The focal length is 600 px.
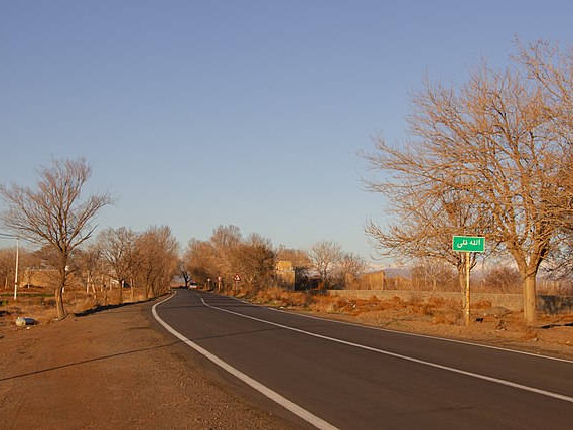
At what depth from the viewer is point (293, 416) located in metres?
7.59

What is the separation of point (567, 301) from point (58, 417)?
3625 centimetres

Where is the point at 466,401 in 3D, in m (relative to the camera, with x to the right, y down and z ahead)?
(2.55, 2.63, 8.37)

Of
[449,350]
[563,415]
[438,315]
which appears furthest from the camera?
[438,315]

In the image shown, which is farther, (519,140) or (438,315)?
(438,315)

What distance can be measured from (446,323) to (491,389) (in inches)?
547

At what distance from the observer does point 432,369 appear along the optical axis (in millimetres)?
11252

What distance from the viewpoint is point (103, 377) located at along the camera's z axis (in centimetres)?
1073

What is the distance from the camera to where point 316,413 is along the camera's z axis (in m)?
7.73

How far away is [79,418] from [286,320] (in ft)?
59.3

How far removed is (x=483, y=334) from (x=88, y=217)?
20.9 meters

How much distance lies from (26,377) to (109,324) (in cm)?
1328

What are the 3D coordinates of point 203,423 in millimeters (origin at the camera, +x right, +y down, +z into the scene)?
(-1004, 2537, 7275)

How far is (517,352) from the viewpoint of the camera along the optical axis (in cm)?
1427

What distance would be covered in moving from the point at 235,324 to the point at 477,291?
104 ft

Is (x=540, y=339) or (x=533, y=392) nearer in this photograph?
(x=533, y=392)

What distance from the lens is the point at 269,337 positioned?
57.1ft

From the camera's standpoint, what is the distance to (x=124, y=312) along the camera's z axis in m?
34.2

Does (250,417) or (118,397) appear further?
(118,397)

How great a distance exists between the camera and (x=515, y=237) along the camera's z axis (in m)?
20.9

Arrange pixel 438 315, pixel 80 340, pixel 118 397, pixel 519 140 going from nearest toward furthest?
pixel 118 397, pixel 80 340, pixel 519 140, pixel 438 315

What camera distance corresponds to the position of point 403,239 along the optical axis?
73.0ft

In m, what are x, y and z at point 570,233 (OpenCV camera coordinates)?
(9.55, 0.61, 19.82)
